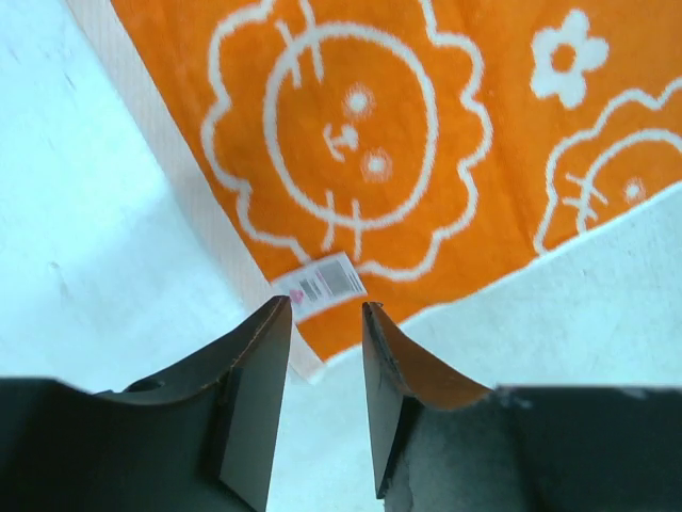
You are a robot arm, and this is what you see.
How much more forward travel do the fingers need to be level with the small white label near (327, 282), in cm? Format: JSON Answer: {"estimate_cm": 6.5}
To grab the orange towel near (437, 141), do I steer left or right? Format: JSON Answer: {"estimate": "right"}
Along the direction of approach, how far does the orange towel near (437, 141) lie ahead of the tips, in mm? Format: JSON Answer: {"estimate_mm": 118}
